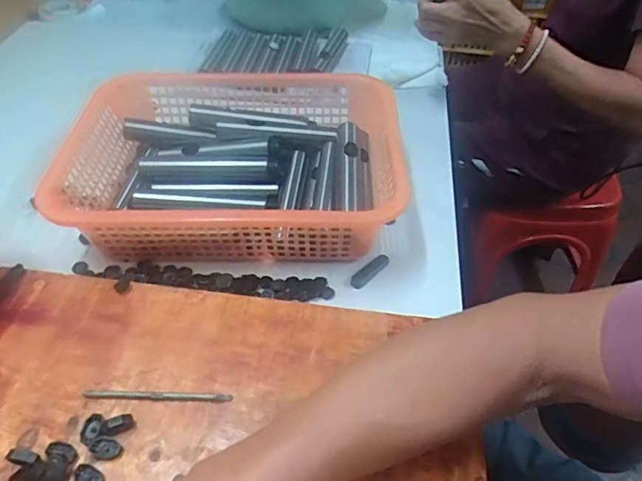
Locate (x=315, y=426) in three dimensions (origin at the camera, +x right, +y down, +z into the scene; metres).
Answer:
(-0.003, 0.108, 0.287)

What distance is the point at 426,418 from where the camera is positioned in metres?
0.29

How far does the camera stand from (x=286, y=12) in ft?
2.88

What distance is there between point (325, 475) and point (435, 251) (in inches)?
11.51

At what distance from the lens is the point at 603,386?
0.902 feet

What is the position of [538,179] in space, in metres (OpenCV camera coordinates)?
(0.380, -0.107, 0.866)

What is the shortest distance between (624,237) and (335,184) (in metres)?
1.27

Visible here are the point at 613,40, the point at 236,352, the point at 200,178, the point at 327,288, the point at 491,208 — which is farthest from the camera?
the point at 491,208

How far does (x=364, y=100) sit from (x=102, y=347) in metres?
0.38

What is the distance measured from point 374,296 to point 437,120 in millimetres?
324

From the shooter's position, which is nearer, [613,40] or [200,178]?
[200,178]

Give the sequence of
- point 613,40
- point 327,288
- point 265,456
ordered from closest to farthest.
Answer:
1. point 265,456
2. point 327,288
3. point 613,40

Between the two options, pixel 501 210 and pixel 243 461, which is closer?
pixel 243 461

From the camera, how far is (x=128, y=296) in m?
0.46

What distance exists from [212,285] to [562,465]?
41.3cm

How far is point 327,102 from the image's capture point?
23.61 inches

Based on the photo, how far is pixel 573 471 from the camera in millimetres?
520

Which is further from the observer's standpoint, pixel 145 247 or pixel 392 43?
pixel 392 43

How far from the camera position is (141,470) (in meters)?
0.36

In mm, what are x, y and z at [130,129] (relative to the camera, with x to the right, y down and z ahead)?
(-223, -130, 578)

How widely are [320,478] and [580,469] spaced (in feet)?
1.25

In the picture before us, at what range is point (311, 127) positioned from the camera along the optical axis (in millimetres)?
582

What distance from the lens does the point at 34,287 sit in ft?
1.53
